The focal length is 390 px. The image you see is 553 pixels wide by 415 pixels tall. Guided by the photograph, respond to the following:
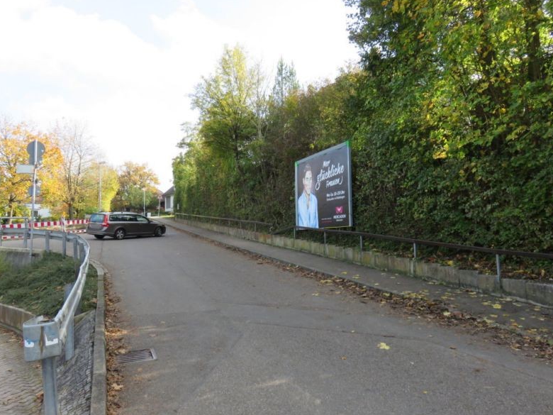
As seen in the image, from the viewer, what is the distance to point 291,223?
49.0 ft

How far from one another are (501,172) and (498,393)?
4568 millimetres

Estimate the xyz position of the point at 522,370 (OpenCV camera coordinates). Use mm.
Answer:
(2559, 1693, 3985)

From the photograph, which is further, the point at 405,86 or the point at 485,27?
the point at 405,86

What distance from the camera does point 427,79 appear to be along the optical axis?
28.6 feet

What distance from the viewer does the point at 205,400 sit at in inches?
139

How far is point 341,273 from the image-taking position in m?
9.30

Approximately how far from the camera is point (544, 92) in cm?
600

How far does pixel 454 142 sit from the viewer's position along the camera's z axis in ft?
23.9

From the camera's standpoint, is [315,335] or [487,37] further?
[487,37]

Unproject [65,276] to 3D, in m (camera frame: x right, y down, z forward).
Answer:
(-5.61, 1.83, 10.29)

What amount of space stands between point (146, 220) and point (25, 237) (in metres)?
7.88

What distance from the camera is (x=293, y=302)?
7135 millimetres

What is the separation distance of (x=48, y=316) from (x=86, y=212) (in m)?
44.2

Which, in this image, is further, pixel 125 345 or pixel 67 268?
pixel 67 268

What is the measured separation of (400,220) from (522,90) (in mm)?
4112

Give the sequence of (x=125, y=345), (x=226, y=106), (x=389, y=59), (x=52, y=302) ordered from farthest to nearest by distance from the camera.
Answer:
(x=226, y=106) > (x=389, y=59) > (x=52, y=302) > (x=125, y=345)

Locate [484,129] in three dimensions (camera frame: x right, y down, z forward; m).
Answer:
(3.97, -1.49, 7.34)

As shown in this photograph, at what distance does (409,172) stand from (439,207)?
3.89 ft

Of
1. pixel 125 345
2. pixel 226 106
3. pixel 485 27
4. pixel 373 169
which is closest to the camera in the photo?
pixel 125 345

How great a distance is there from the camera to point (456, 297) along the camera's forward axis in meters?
6.68

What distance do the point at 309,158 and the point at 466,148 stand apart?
625cm

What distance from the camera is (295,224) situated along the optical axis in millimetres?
14392
